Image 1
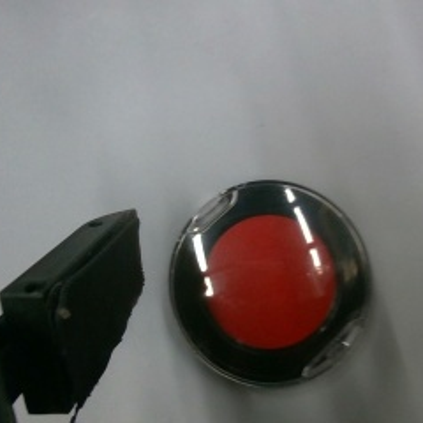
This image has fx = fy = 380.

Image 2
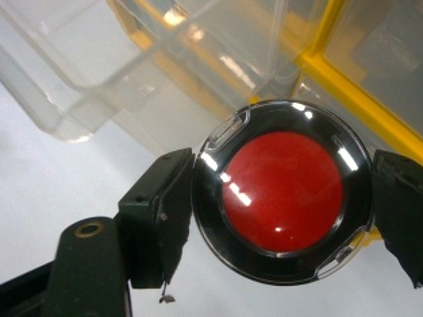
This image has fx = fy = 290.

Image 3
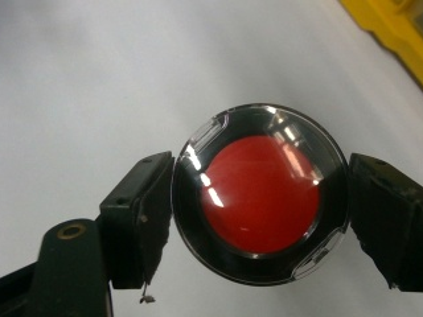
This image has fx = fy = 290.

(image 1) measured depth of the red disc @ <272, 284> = 12 cm
